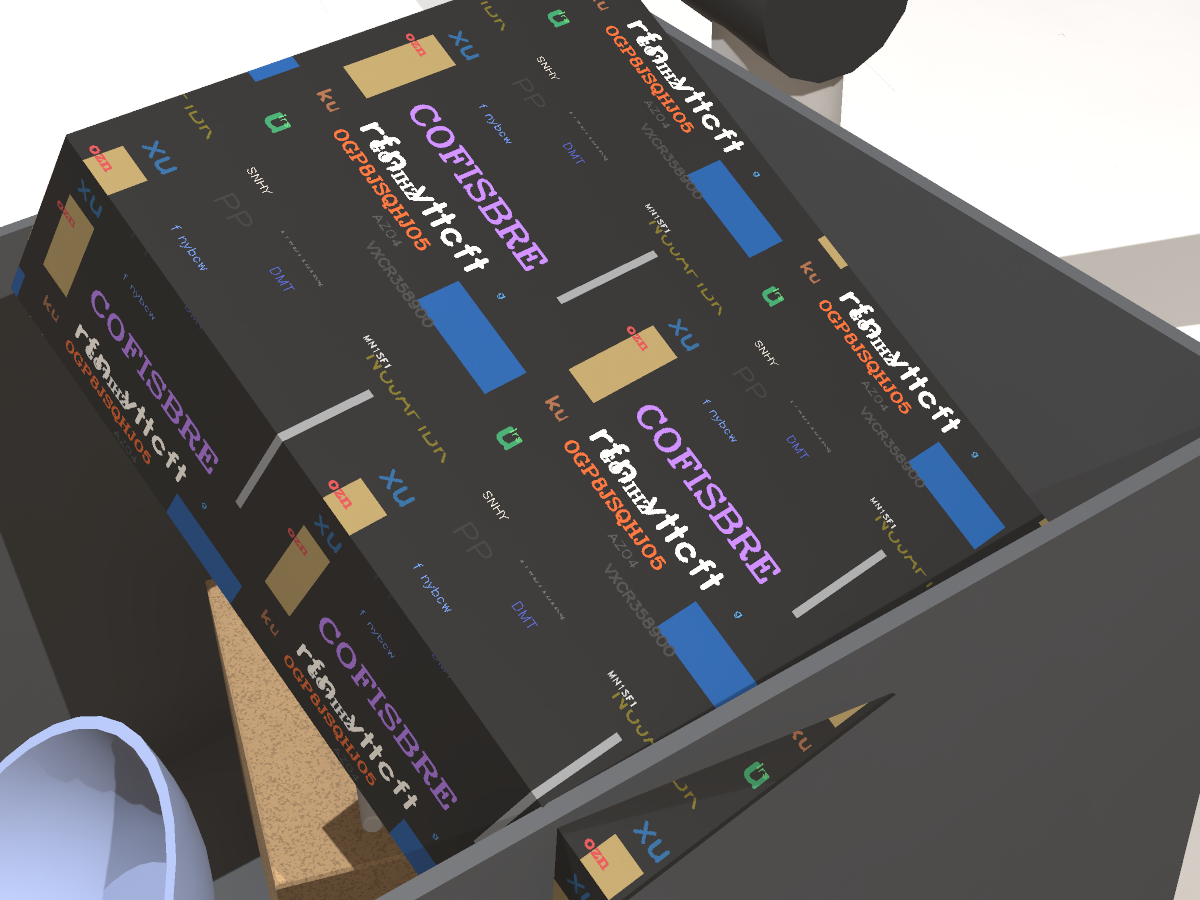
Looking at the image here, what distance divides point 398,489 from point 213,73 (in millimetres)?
715

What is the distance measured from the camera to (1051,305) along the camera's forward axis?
0.528 m

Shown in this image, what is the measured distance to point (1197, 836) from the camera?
0.657 m

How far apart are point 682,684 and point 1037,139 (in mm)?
653

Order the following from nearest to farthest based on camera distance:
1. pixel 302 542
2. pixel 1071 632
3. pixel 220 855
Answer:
pixel 302 542 → pixel 1071 632 → pixel 220 855

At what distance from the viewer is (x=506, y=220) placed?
1.477 feet

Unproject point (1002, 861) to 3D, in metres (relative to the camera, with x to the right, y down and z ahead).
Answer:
(0.101, 0.103, 0.509)

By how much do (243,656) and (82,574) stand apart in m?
0.066

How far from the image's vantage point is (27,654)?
624 millimetres

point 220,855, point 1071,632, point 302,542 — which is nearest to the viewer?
point 302,542

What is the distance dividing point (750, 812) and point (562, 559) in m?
0.067

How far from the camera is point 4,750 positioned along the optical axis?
0.638m

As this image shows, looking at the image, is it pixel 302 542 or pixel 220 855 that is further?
pixel 220 855

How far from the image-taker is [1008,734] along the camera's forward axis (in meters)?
0.476

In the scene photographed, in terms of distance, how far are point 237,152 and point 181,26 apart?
2.366 ft

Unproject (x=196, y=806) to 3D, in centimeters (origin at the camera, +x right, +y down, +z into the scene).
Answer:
(-13.3, 11.8, 67.1)

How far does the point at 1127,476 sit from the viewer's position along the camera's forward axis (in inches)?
20.87

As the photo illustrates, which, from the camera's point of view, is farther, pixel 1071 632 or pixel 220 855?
pixel 220 855

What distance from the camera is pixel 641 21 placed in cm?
50.0

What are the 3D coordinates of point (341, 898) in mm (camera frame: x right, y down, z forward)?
(-68, 118, 535)

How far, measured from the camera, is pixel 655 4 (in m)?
1.121

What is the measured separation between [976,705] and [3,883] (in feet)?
0.769
